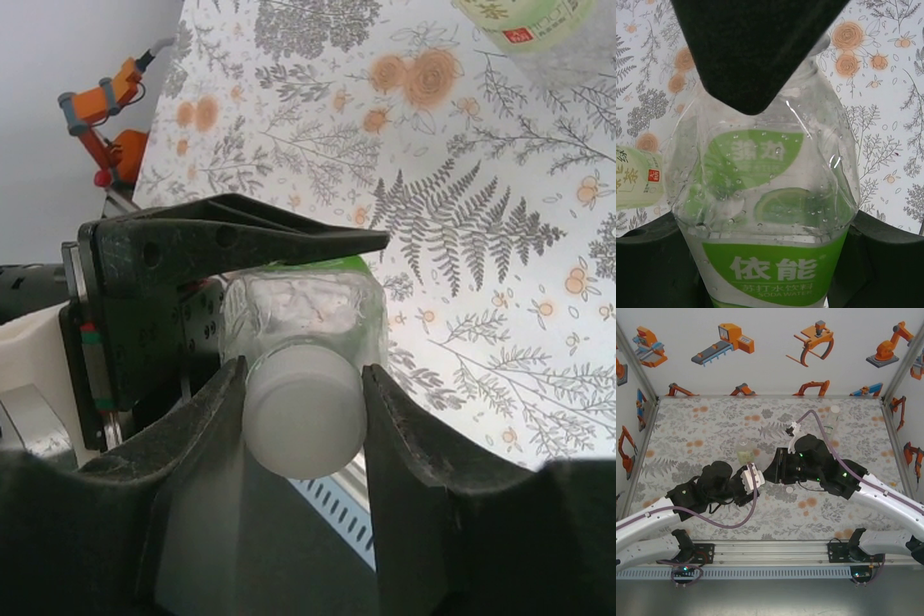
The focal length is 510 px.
Between the spot at <336, 487> and the cap at <300, 430>, the lens is nearest to the cap at <300, 430>.
The camera is separated from the spot at <121, 269> by 0.146 metres.
The spot at <475, 417> has a depth from the camera of 0.379 metres.
Relative to the camera, the spot at <333, 413> sits at a depth of 0.128 metres.
Measured from the camera, the spot at <436, 267> is 0.396 metres away.
Of the spot at <390, 413> and the spot at <289, 295>, the lower depth value goes to the spot at <390, 413>.
The straight-line distance between the spot at <121, 269> and the spot at <289, 295> is 0.051 metres.
